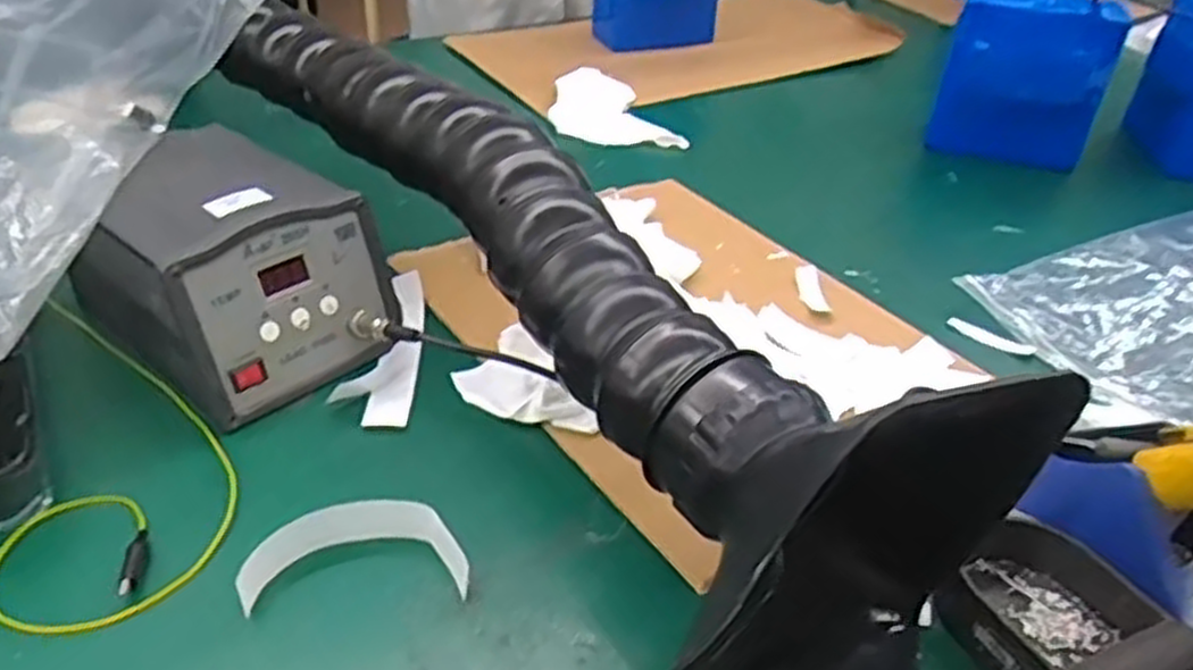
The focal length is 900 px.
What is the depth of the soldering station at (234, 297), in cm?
56.4
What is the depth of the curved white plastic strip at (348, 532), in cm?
42.1
